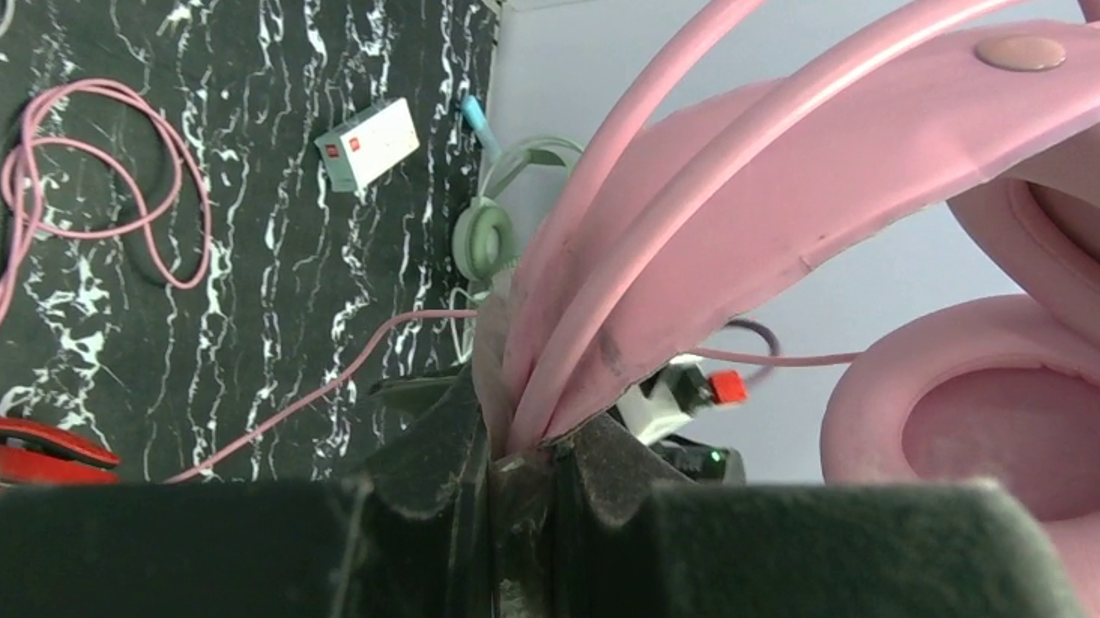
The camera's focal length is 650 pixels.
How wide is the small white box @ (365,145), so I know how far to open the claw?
About 6.1 cm across.
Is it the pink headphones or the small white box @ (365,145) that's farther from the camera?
I think the small white box.
